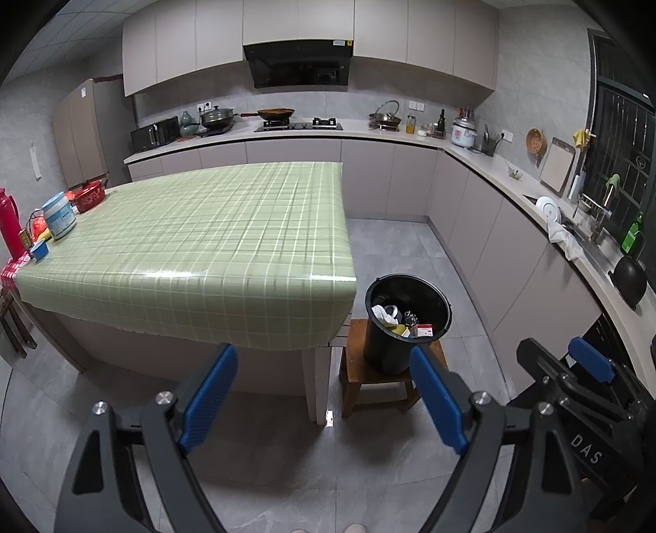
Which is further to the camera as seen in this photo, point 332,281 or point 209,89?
point 209,89

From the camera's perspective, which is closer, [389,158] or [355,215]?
[389,158]

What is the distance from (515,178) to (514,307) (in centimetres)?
91.6

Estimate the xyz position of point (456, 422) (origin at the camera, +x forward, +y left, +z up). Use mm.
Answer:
(69, -49, -51)

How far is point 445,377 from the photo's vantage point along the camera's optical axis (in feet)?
0.293

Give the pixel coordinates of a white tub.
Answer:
[60, 215]

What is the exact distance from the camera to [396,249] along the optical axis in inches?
76.24

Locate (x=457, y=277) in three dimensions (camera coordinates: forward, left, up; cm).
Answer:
(169.1, -104.6, 1.7)

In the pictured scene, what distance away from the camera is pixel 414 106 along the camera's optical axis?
1.900 metres

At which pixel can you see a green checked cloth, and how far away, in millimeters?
[205,246], 470 millimeters

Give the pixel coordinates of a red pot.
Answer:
(88, 197)

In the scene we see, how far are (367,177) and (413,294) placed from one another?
153.0cm

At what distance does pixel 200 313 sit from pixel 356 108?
2.382 meters

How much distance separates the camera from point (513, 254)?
1.035 m

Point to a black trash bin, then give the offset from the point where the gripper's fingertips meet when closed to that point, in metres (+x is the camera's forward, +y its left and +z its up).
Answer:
(383, 345), offset (0.490, -0.167, -0.134)

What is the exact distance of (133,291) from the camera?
0.389 meters

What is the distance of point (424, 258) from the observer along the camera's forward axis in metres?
1.851

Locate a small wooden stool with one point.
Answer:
(357, 381)

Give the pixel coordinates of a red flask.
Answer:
(10,222)

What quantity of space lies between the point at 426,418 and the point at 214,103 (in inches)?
118.97

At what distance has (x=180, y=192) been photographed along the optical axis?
0.704 m

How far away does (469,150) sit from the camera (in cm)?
167.4

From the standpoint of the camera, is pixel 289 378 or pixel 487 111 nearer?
pixel 289 378
